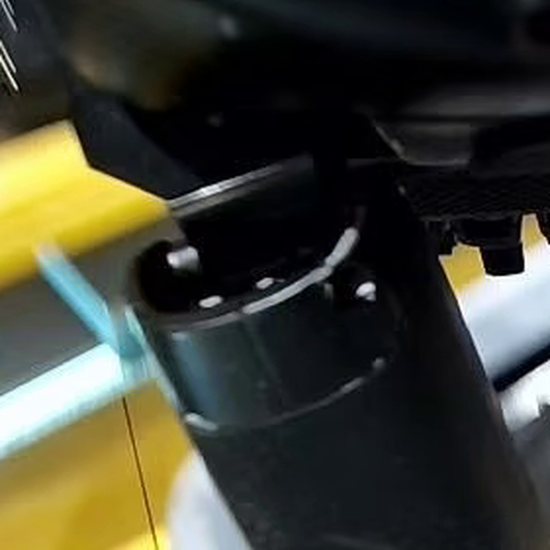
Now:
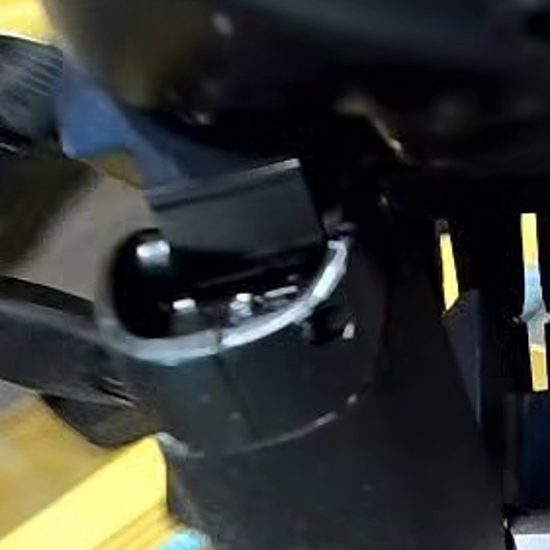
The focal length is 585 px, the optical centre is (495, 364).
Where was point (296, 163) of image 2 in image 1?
on the gripper
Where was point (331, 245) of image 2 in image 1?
moved
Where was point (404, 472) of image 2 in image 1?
on the gripper
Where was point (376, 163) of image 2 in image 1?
on the gripper
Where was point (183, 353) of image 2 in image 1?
moved
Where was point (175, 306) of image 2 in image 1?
moved
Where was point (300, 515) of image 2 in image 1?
on the gripper
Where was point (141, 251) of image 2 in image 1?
on the gripper
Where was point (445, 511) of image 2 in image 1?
on the gripper
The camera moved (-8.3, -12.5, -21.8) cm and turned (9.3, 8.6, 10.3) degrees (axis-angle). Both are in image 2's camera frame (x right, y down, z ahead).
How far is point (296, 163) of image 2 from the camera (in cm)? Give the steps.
Match in image 1: it moves with the camera, so can't triangulate
Estimated depth ≈ 6.4 cm
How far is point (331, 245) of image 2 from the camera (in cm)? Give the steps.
Match in image 1: it moved, so can't triangulate
Estimated depth ≈ 6.9 cm
